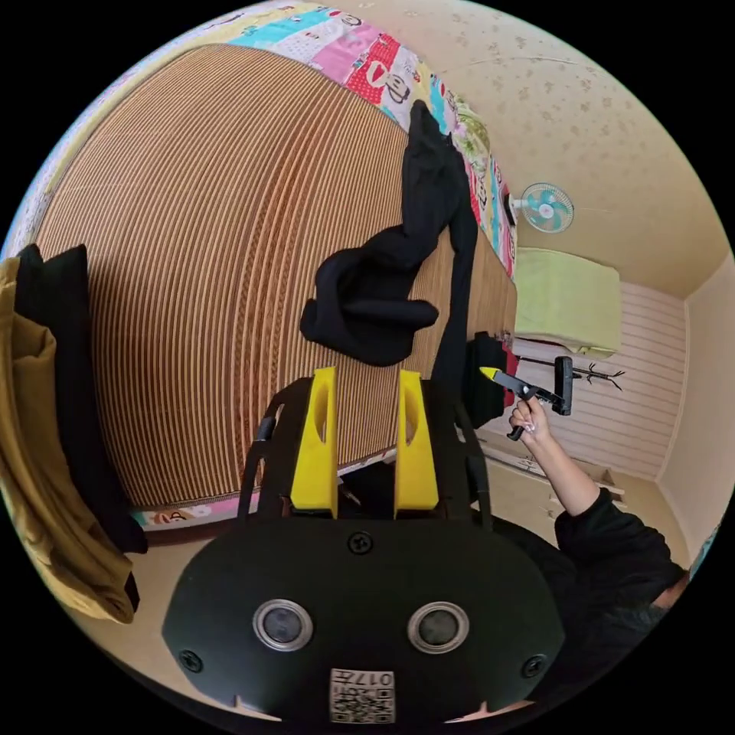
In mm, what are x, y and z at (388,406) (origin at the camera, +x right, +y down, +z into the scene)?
(34, 60, 398)

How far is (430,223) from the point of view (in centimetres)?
35.5

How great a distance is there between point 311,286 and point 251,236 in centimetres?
9.4

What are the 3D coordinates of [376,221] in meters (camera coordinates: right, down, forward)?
(0.009, -0.242, 0.291)

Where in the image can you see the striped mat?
[191, 268]

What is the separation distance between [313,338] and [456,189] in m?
0.549

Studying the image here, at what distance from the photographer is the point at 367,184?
259mm

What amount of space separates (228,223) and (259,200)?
0.150 feet

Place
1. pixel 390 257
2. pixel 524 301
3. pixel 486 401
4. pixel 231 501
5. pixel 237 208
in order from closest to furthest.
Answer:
pixel 237 208 < pixel 231 501 < pixel 390 257 < pixel 486 401 < pixel 524 301

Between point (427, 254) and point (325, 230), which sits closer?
point (325, 230)

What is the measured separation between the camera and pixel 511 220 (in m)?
0.889

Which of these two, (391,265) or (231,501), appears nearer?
(231,501)

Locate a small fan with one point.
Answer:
(546, 207)

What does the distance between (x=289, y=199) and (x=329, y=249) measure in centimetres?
8.4

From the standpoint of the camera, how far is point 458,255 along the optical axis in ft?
1.603

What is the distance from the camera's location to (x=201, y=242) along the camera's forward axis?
5.85 inches

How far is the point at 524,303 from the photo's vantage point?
5.256ft

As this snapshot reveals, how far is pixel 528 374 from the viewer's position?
76.23 inches

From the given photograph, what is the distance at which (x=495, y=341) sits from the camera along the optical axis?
24.14 inches
